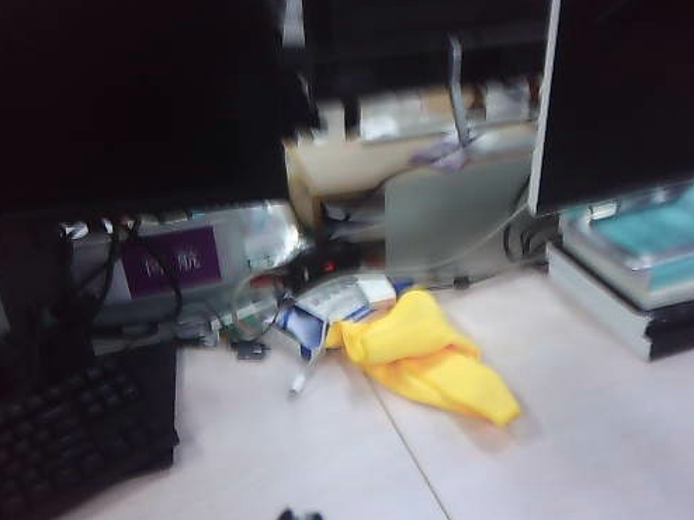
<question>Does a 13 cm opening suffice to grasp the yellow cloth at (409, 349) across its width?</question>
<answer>yep</answer>
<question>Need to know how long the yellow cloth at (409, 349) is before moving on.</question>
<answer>Estimated 20.1 cm.</answer>
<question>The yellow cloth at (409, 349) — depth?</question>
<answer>The camera is 72.8 cm from the yellow cloth at (409, 349).</answer>
